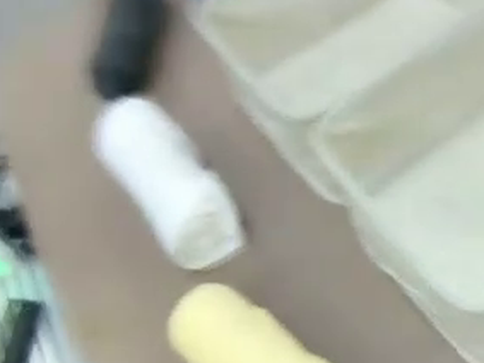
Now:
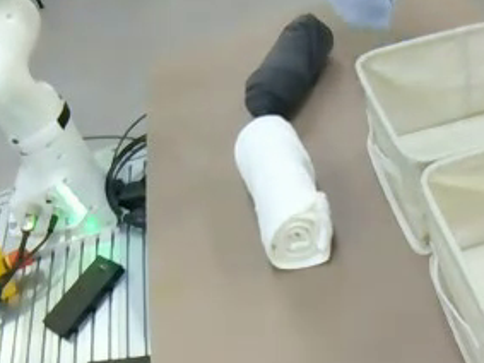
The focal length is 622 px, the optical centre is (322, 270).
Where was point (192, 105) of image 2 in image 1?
[44, 109]
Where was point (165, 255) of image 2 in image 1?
[72, 293]
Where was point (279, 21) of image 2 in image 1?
out of view
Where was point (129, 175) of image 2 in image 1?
[8, 198]
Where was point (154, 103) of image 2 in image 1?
[5, 121]
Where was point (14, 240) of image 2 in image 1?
out of view
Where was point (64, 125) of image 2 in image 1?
out of view
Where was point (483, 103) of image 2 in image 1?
[351, 8]
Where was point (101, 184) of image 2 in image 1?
out of view
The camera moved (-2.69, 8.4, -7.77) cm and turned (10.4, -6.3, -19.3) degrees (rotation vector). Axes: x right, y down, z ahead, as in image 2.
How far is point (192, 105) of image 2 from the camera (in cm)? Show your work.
Same point in image 1: (44, 109)
Lens distortion: too large to triangulate
Depth by eye ≈ 98.2 cm
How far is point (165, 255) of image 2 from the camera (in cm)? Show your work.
Same point in image 1: (72, 293)
Lens distortion: too large to triangulate
Depth by eye ≈ 77.9 cm
